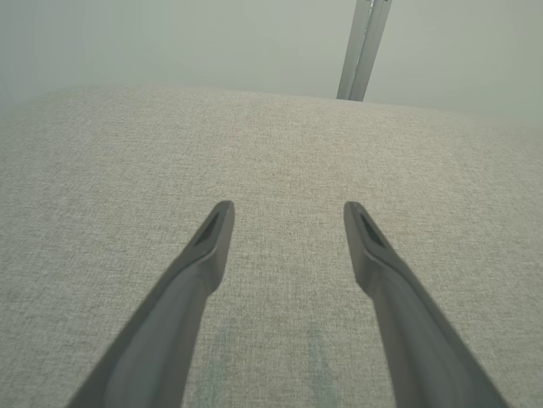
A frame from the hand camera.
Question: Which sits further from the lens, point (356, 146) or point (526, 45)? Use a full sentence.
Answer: Seen from the camera, of point (526, 45) and point (356, 146) the further one is point (526, 45).

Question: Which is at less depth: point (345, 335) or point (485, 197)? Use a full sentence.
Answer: When point (345, 335) and point (485, 197) are compared by distance to the camera, the closer is point (345, 335).

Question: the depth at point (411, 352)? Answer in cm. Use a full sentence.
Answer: The distance from the camera to point (411, 352) comes out to 6.0 centimetres.

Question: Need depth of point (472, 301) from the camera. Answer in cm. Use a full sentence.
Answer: In this image, the depth of point (472, 301) is roughly 16.7 centimetres.

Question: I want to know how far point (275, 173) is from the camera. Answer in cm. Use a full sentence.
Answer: Point (275, 173) lies at roughly 24.2 centimetres from the camera.

